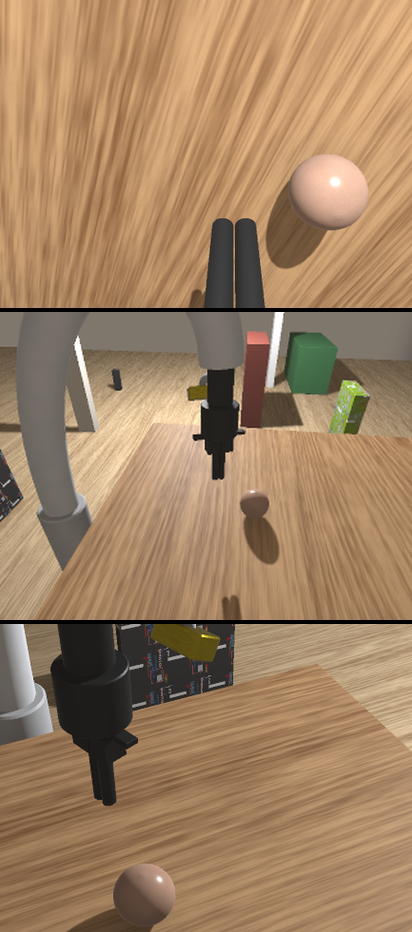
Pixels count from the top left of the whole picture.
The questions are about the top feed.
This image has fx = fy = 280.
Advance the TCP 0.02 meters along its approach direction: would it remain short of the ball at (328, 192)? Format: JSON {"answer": true}
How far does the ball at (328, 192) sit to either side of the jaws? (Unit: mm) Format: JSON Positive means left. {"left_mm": -62}
